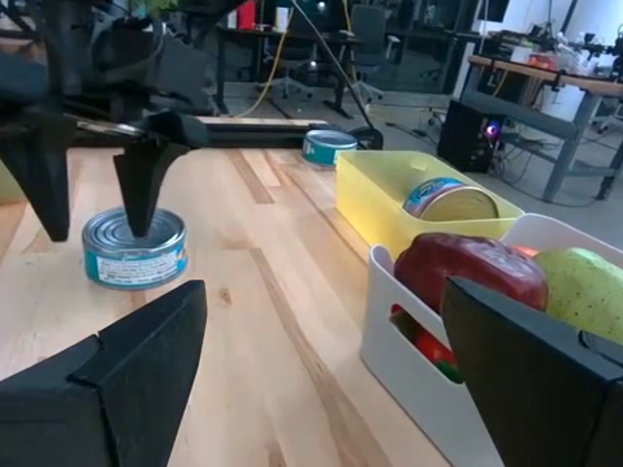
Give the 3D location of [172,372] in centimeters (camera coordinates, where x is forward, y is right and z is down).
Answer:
(8.3, -2.8, 2.8)

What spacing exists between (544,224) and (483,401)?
0.315m

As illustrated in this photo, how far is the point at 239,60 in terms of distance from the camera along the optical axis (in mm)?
4261

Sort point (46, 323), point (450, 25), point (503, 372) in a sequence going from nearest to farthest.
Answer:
1. point (503, 372)
2. point (46, 323)
3. point (450, 25)

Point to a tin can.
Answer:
(134, 249)

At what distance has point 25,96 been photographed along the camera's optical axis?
0.713 feet

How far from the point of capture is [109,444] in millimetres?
61

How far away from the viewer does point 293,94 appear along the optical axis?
4679 millimetres

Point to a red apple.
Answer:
[466, 269]

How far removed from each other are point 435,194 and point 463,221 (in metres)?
0.037

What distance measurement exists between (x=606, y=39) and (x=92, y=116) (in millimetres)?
4182

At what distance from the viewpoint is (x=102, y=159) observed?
566mm

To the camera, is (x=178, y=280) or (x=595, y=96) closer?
(x=178, y=280)

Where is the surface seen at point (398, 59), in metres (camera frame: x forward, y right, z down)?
(4.944, 1.013, -2.035)

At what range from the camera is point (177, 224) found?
0.363 metres

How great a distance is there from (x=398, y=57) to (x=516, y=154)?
6.507ft

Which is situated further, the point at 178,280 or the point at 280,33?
the point at 280,33

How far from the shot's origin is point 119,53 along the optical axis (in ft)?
0.814

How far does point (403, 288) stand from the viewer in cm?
24.3

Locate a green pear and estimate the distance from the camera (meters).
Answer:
(597, 297), 0.231 meters
